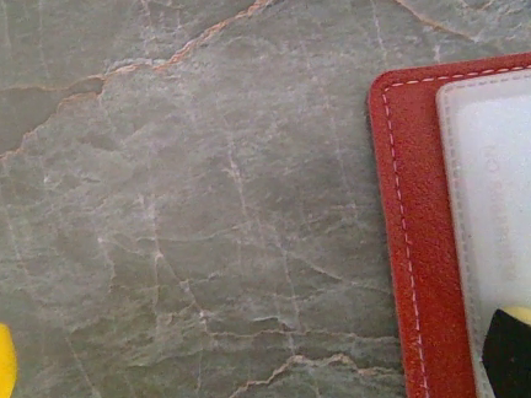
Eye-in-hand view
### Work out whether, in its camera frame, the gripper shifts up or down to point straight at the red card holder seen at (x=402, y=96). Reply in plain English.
To face the red card holder head-on, the arm should shift in its camera frame up.

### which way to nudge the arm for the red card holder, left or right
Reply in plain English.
Aligning the TCP with the red card holder requires a shift to the right.

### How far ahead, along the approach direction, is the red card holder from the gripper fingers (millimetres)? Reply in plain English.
The remaining forward travel before the fingers are even with the red card holder is 32 millimeters.

